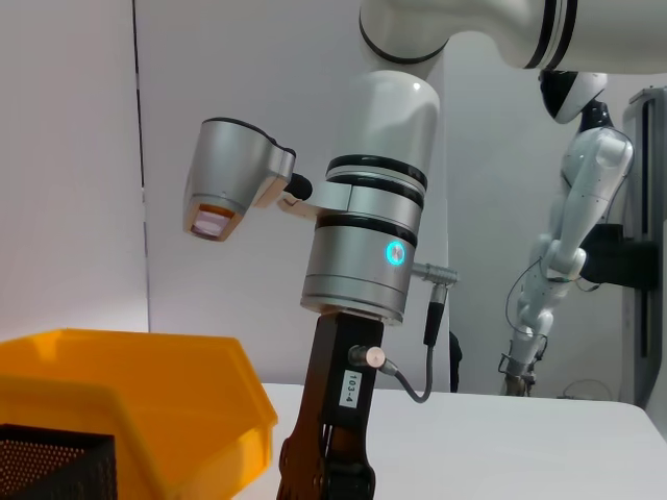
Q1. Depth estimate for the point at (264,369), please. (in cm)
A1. 83.8 cm.

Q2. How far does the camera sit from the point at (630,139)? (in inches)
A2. 73.7 in.

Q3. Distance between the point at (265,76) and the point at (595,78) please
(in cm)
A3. 140.6 cm.

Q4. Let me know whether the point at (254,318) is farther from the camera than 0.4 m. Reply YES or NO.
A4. YES.

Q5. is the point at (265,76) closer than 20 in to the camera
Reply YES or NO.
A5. NO.

